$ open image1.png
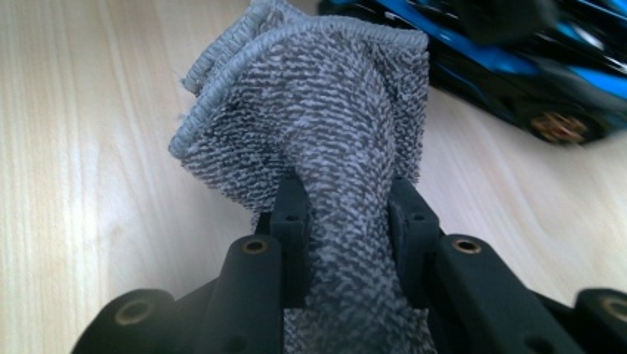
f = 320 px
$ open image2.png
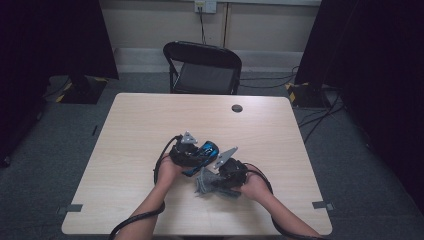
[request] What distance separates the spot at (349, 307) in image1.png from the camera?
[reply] I'd say 68 mm.
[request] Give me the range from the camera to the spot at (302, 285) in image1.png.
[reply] I'd say 70 mm.
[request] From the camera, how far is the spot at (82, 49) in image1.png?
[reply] The spot at (82, 49) in image1.png sits about 156 mm away.
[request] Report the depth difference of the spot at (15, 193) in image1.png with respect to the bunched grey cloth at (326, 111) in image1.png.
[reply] Roughly 59 mm farther from the camera.
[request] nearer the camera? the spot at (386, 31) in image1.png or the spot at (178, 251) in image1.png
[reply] the spot at (386, 31) in image1.png
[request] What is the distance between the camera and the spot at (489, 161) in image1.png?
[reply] 133 mm.
